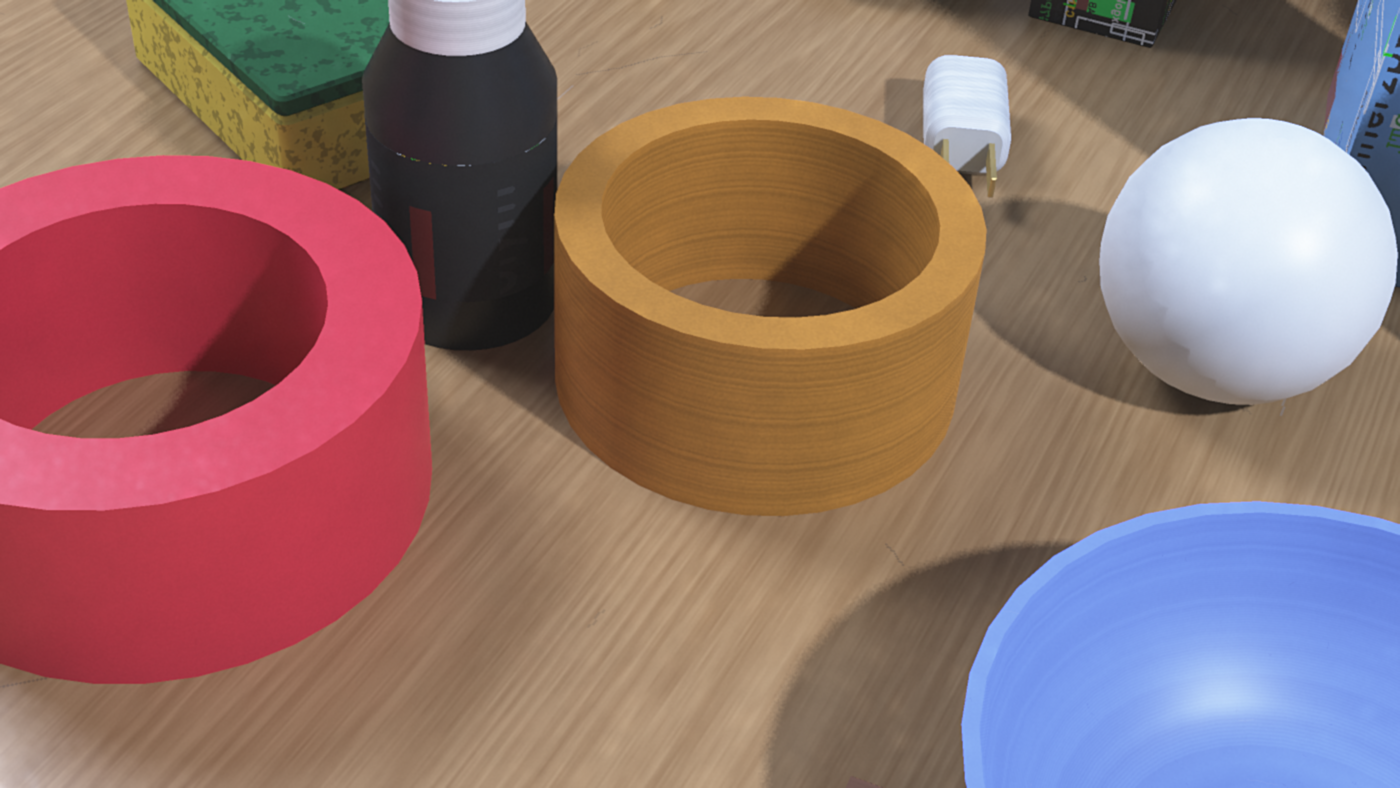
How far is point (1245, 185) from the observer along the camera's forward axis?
39.1cm

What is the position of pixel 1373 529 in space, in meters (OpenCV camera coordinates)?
(0.130, 0.026, 0.344)

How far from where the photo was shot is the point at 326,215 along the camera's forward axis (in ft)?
1.281

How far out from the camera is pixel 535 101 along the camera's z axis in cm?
39.9

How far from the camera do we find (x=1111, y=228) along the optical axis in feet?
1.367

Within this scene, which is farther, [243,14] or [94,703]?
[243,14]

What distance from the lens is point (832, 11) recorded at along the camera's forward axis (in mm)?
568

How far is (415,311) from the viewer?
367 mm

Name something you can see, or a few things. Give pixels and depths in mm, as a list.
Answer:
- charger (968,115): 491 mm

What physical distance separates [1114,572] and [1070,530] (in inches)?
2.19

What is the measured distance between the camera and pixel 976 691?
30.8cm

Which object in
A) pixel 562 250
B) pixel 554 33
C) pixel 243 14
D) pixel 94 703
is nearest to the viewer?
pixel 94 703

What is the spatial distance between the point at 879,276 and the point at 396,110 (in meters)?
0.125

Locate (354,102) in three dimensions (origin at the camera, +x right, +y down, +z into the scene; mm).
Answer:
(-90, -76, 465)

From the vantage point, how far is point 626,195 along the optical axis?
421mm

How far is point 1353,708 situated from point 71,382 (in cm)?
28.5

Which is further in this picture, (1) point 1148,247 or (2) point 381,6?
(2) point 381,6

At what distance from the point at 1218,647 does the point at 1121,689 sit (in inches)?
0.91
